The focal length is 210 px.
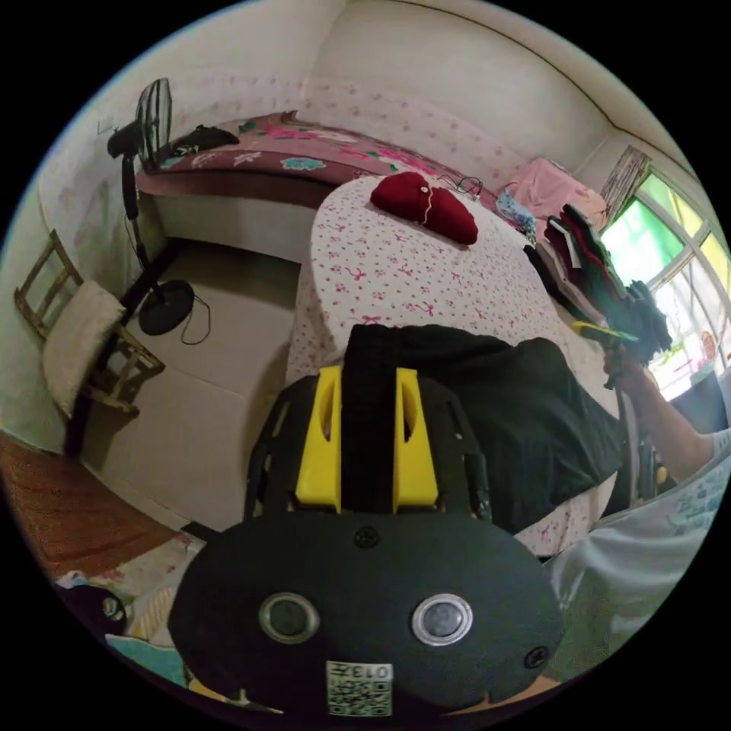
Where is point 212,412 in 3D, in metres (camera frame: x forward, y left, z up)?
(0.833, 0.733, -0.184)

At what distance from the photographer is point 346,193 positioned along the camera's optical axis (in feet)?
1.452

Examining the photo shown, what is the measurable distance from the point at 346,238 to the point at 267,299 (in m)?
0.953

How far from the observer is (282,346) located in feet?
3.453

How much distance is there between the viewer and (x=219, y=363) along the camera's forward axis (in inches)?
36.27

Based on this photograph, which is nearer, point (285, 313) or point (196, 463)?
point (196, 463)

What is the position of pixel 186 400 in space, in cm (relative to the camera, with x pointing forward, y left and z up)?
(80.4, 88.6, -13.2)

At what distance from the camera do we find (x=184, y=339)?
2.941 feet

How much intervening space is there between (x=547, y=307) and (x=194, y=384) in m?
1.528

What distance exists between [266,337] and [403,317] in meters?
0.944

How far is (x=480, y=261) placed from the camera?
50.6 cm

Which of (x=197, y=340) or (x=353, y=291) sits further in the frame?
(x=197, y=340)

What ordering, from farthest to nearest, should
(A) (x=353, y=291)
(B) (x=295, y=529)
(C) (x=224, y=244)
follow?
1. (C) (x=224, y=244)
2. (A) (x=353, y=291)
3. (B) (x=295, y=529)

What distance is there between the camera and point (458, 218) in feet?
1.437

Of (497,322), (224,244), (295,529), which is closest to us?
(295,529)

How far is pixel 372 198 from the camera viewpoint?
0.418m

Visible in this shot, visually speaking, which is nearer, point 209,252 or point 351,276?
point 351,276

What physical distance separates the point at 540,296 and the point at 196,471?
5.081 ft

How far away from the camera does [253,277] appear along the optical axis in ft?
3.738

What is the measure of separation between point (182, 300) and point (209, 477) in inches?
38.81

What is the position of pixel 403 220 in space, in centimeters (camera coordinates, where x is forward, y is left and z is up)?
(45.7, -8.4, 38.0)

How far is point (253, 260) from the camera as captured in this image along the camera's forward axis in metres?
1.179

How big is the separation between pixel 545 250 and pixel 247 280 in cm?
157.4
